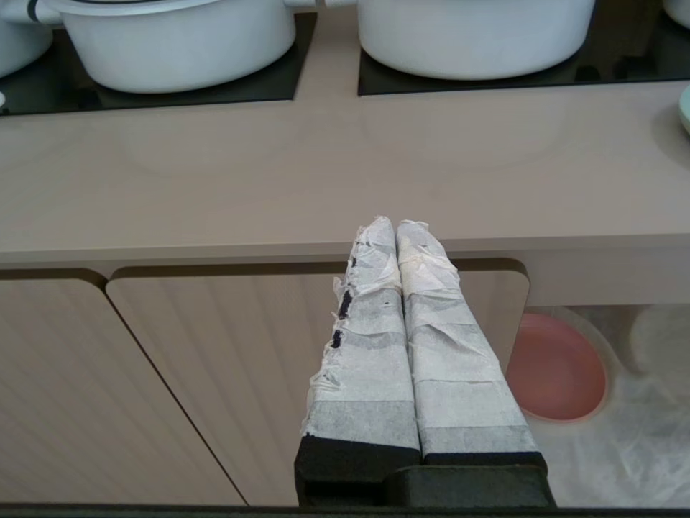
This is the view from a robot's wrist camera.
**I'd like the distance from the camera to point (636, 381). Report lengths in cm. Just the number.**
71.6

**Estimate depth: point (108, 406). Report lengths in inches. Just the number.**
23.0

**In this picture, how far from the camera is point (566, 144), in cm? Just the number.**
46.3

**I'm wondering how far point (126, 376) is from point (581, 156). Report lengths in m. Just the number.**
0.545

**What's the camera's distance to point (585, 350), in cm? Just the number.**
74.6

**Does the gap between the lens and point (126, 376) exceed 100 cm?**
No.

